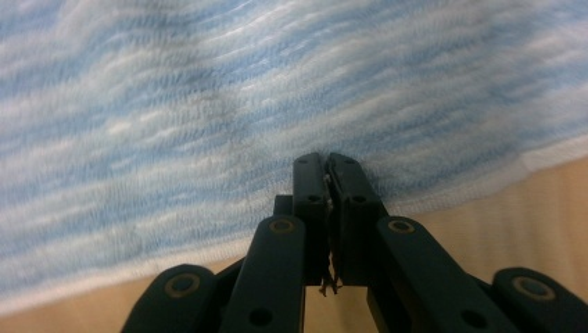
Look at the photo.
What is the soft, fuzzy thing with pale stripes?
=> A towel or cloth.
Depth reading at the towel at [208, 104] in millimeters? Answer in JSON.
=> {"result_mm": 109}
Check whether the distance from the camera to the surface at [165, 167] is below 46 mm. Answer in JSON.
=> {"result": false}
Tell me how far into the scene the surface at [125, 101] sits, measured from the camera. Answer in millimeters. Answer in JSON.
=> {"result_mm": 111}
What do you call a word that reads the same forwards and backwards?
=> A palindrome.
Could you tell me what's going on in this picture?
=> A dark robot gripper with its fingers nearly closed is at the edge of a blue and white striped towel lying on a light brown wood-like surface.
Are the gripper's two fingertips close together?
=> Yes, they're nearly touching.
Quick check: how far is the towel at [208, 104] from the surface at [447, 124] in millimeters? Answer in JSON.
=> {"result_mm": 85}
